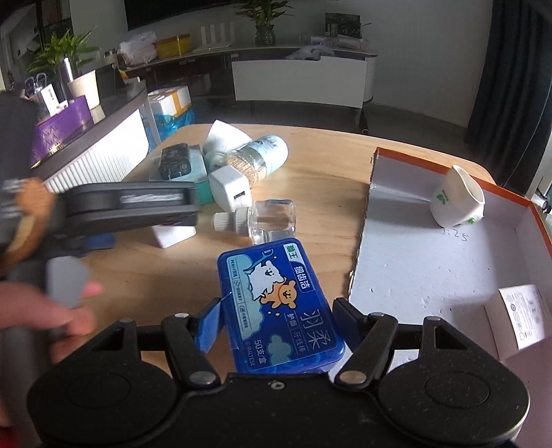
> depth from camera for the spot at pixel (381, 152)
Report lengths in centimetres.
roughly 23.9 cm
> depth from camera for the spot at pixel (185, 108)
Report lengths in centimetres.
roughly 108.2 cm
> depth from camera for the spot at pixel (201, 84)
Report lengths in centimetres.
roughly 119.4 cm
> depth from camera for the spot at pixel (160, 130)
Report lengths in centimetres.
roughly 101.0 cm
